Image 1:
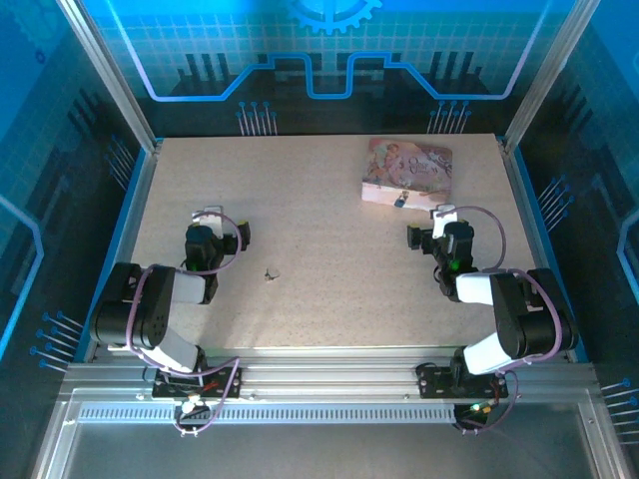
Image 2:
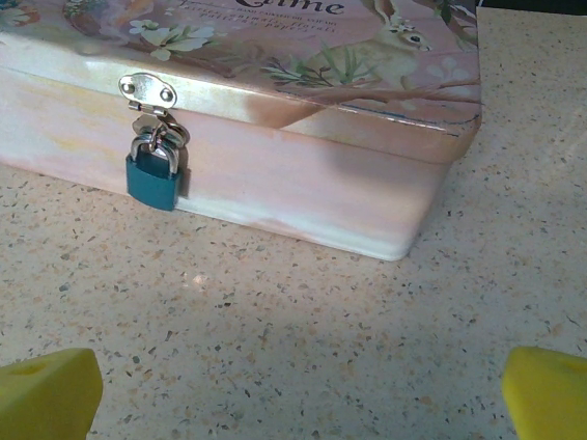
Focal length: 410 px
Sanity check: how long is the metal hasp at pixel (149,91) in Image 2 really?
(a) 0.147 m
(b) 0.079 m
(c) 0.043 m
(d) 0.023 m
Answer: d
